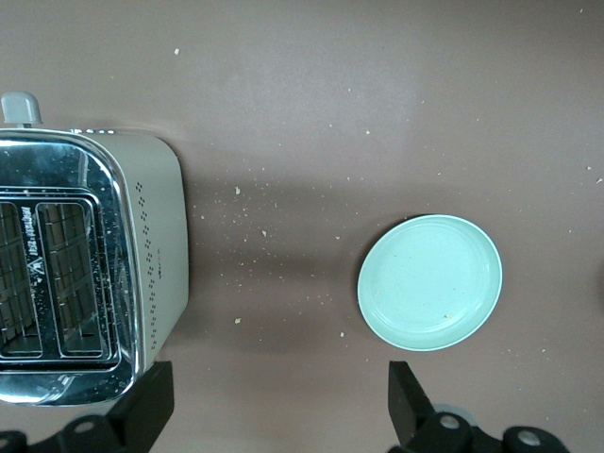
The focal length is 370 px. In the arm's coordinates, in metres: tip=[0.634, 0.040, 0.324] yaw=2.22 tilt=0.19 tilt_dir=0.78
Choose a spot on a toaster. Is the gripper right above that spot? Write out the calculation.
Toaster: pixel (95, 244)
Where the gripper would land: (290, 208)
Gap right in the image ≈ -0.156 m
Gap up in the image ≈ 0.016 m (as if seen from straight overhead; perspective puts the point's pixel below the landing spot)
Image right, in the arm's axes = (cos(yaw), sin(yaw)) = (cos(2.22), sin(2.22)) = (-0.605, 0.797)
Image up, in the arm's axes = (-sin(yaw), cos(yaw)) = (-0.797, -0.605)
Move = gap right × image right + gap up × image up = -0.156 × (-0.605, 0.797) + 0.016 × (-0.797, -0.605) = (0.082, -0.134) m
Goal = tip + move = (0.634, 0.040) + (0.082, -0.134) = (0.716, -0.094) m
Length of the move = √(0.082² + (-0.134)²) = 0.157 m
Lined up (within 0.02 m)? 0.157 ≥ 0.02, so no
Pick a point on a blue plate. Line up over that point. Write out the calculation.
Blue plate: pixel (430, 276)
Where the gripper would land: (290, 208)
Gap right in the image ≈ 0.192 m
Gap up in the image ≈ -0.099 m
Image right, in the arm's axes = (cos(yaw), sin(yaw)) = (cos(2.22), sin(2.22)) = (-0.605, 0.797)
Image up, in the arm's axes = (-sin(yaw), cos(yaw)) = (-0.797, -0.605)
Move = gap right × image right + gap up × image up = 0.192 × (-0.605, 0.797) + (-0.099) × (-0.797, -0.605) = (-0.037, 0.213) m
Goal = tip + move = (0.634, 0.040) + (-0.037, 0.213) = (0.597, 0.253) m
Length of the move = √((-0.037)² + 0.213²) = 0.216 m
Lined up already (within 0.02 m)? 0.216 ≥ 0.02, so no
